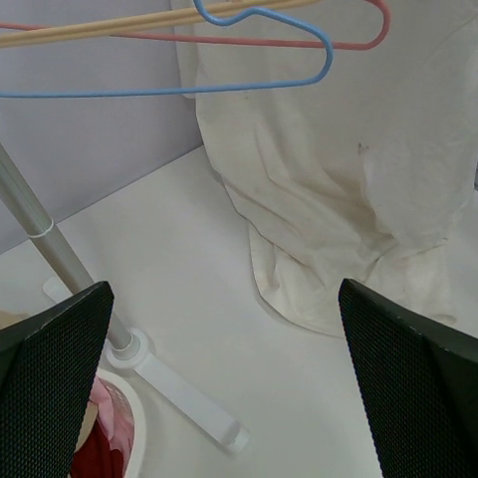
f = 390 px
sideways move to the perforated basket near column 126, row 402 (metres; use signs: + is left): +0.10
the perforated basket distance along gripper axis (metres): 0.04
